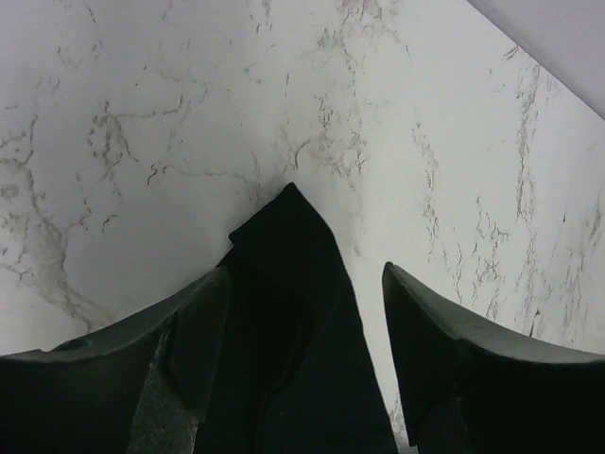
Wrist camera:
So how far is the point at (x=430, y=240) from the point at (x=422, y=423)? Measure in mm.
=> Around 138 mm
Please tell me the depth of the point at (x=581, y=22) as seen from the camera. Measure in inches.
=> Around 7.9 in
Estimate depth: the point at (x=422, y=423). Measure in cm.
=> Around 9.8 cm
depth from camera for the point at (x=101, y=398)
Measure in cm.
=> Around 5.9 cm
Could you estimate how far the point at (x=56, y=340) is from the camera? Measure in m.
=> Around 0.125 m
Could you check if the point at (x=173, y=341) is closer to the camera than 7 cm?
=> Nope
